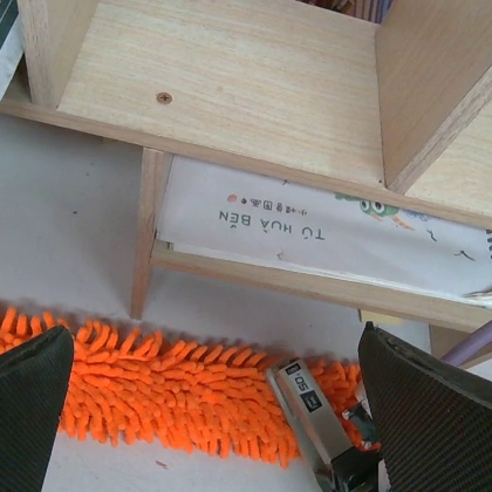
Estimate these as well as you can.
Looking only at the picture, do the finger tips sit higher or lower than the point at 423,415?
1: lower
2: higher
2
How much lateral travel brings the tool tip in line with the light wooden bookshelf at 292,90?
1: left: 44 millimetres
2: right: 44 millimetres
2
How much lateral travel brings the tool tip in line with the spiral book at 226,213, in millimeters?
Right: 7 millimetres
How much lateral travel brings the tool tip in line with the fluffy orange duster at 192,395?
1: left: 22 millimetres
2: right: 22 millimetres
1
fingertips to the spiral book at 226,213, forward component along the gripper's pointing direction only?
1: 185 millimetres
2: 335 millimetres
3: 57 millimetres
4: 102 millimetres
1
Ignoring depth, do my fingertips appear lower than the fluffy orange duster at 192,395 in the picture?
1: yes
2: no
2
